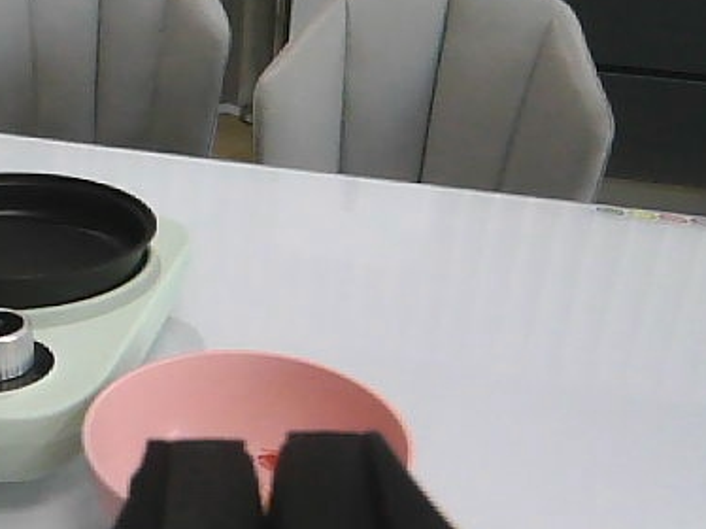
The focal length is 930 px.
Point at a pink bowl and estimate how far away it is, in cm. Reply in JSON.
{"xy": [255, 397], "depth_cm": 42.7}
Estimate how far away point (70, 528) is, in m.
0.398
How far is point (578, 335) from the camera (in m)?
0.610
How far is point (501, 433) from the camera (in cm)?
49.2
